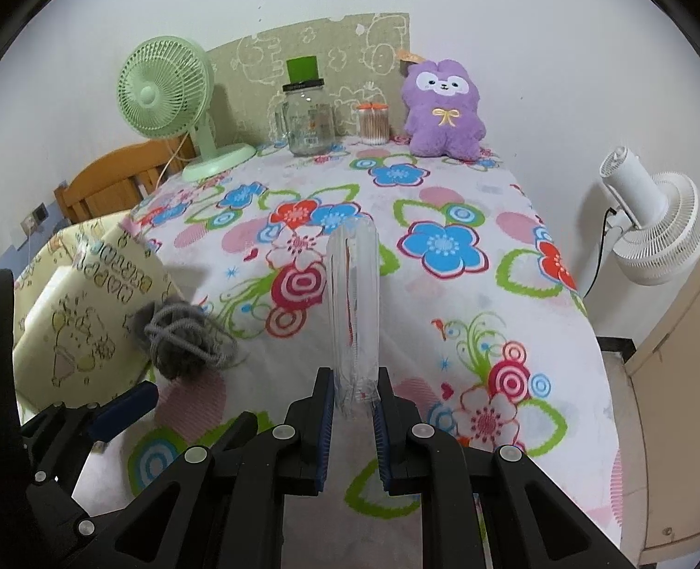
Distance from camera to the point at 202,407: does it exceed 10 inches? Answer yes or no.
No.

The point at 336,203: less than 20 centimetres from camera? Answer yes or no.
No.

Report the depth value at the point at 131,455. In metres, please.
0.122

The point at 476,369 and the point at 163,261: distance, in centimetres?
33.0

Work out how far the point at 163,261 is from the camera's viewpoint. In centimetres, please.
28.1

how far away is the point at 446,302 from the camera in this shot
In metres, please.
0.196

